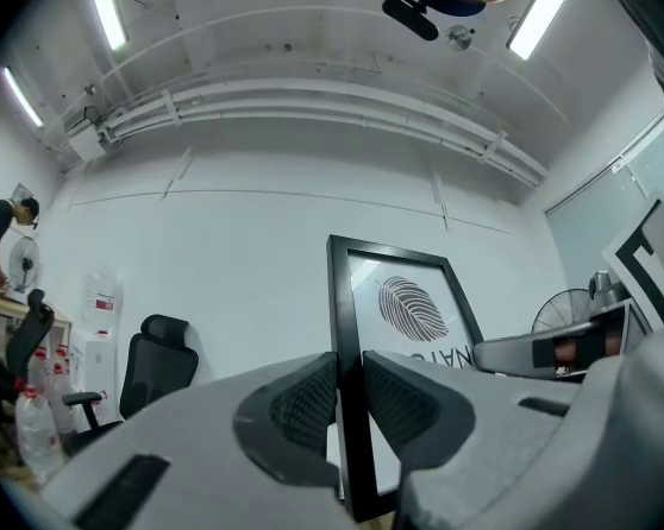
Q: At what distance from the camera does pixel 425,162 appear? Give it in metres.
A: The camera is 1.62 m from pixel 425,162.
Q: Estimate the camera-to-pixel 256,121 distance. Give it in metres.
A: I'd say 1.70 m.
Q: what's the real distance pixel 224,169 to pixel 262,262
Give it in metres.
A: It comes to 1.04 m.
